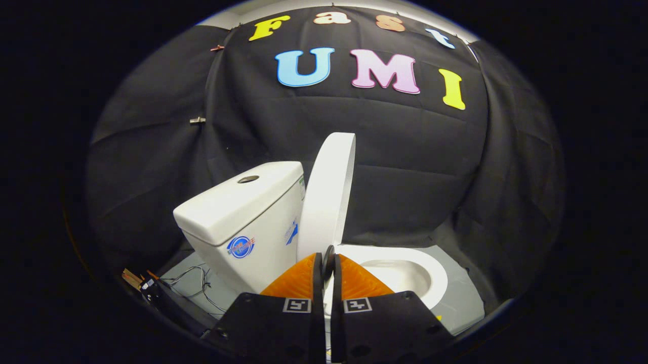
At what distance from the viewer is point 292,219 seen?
34.7 centimetres

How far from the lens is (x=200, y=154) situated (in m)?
0.764

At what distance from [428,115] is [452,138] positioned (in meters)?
0.194

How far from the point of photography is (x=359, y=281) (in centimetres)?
9.1

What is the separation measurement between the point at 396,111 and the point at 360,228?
739 mm

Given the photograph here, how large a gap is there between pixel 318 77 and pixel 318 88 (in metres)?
0.079

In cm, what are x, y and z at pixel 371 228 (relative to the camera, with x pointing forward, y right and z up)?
(91.9, 24.8, -26.3)

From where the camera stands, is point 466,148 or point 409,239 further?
point 409,239

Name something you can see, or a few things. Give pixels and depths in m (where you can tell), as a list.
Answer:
- tank (243, 217): 0.188 m
- round flush button (247, 179): 0.287 m
- open bowl (404, 275)
- seat (437, 275)

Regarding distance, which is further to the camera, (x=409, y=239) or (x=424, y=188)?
(x=409, y=239)

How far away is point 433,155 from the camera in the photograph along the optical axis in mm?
700

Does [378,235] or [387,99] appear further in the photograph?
[378,235]

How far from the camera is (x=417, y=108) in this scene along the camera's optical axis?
0.624 meters

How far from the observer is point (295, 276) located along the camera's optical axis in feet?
0.324

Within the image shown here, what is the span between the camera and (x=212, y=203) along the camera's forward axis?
0.186 m

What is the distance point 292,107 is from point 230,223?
72.9 centimetres

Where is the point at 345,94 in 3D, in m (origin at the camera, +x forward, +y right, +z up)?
(0.650, 0.078, 0.503)

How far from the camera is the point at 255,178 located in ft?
0.943
